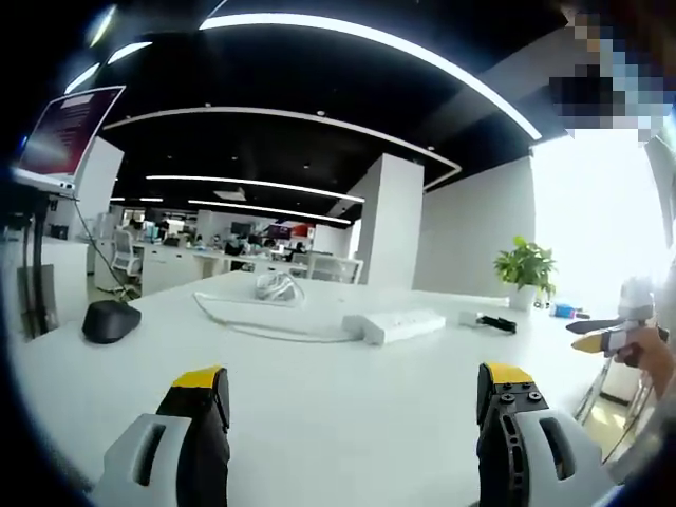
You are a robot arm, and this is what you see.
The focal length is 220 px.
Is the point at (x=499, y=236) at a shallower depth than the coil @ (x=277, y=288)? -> No
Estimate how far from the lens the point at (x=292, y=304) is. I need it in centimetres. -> 48.2
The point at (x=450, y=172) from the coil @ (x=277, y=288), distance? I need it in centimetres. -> 372.3
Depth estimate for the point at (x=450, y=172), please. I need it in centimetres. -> 325.7
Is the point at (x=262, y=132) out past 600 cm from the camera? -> No
